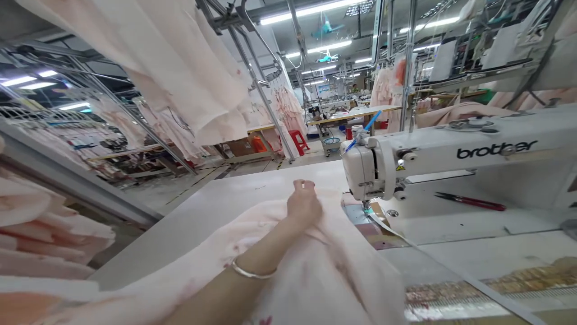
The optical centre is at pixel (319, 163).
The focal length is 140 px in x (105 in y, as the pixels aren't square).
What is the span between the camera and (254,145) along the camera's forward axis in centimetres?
276.2

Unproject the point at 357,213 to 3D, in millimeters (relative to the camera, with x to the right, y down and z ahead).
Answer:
(88, 153, 330)

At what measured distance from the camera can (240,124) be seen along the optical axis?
1.404 ft

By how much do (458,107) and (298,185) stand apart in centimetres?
46.0

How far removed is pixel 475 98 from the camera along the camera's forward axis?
2000 mm

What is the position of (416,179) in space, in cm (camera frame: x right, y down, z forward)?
(27.3, 6.2, 40.5)

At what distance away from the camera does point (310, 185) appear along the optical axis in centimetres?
31.2

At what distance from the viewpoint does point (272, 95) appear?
2.19 meters

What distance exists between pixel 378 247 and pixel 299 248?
0.14 m

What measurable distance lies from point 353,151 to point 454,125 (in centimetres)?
15.3

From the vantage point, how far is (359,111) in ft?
11.12

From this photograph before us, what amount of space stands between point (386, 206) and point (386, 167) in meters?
0.22

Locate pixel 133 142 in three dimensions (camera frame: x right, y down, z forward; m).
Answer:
(-2.854, -0.415, 2.188)

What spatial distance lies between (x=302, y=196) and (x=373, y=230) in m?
0.16

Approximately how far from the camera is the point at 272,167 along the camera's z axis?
236.1 centimetres

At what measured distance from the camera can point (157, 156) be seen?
2233 millimetres

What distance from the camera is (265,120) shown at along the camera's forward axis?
7.324 feet

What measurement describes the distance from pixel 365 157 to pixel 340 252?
7.29 inches
